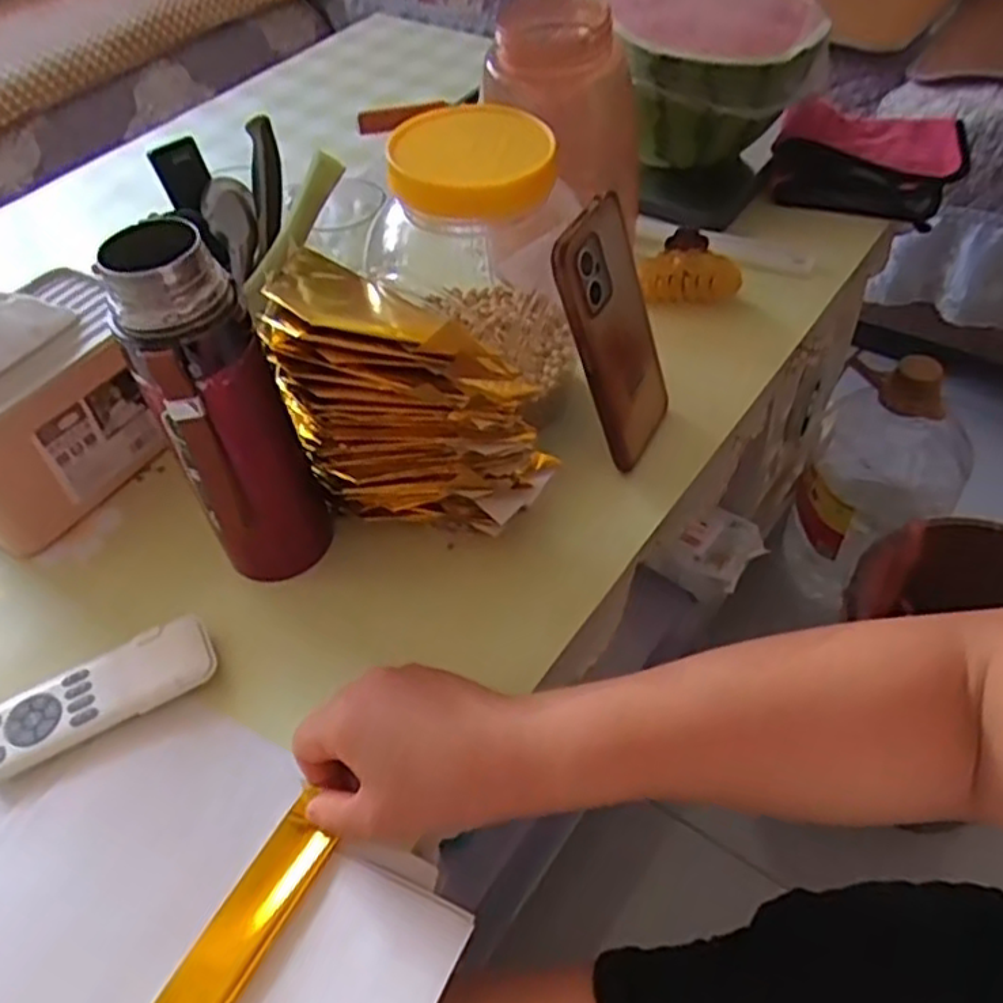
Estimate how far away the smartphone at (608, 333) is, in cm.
51.1
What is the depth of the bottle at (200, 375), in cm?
44.2
